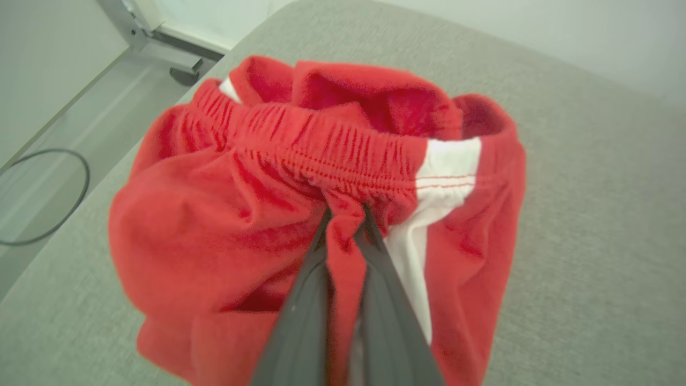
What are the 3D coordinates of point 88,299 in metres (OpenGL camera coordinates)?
(-0.136, -0.050, -0.132)

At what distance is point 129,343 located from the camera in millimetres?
122

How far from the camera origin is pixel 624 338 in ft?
0.389

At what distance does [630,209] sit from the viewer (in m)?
0.148

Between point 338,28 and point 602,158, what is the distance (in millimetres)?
230

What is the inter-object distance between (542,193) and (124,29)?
2.915 ft

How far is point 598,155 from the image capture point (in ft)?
0.541

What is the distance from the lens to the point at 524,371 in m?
0.113

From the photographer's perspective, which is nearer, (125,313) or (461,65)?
(125,313)

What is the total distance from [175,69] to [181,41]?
0.077 meters

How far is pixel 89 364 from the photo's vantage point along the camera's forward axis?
119mm

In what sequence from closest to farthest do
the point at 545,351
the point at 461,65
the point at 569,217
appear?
the point at 545,351 < the point at 569,217 < the point at 461,65

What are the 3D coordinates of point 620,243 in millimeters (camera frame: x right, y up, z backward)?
(157, -21, -138)

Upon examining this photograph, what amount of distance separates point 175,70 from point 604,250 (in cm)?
88.0

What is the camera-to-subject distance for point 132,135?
0.628m

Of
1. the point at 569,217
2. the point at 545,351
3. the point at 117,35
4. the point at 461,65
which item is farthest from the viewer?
the point at 117,35

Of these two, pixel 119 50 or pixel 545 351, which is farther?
pixel 119 50

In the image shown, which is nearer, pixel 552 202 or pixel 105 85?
pixel 552 202

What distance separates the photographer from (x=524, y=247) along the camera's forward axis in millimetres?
136

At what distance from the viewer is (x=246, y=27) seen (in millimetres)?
537

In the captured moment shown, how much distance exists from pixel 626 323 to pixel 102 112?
0.987m

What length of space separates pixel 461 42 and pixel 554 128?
0.110 metres

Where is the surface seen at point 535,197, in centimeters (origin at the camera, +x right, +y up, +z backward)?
(11.3, 0.5, -14.8)
